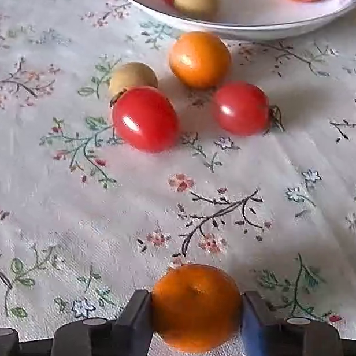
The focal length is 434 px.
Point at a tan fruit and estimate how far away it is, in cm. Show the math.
Pixel: (133, 78)
Opposite edges: (109, 84), (154, 71)
Apparent span = sqrt((154 - 109)^2 + (84 - 71)^2) = 47 px
Physical span: about 2.5 cm
Distance from the camera = focal length * physical span / apparent span = 434 * 2.5 / 47 = 23.1 cm
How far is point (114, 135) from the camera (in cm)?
22.2
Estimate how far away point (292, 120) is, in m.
0.229
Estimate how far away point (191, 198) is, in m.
0.200
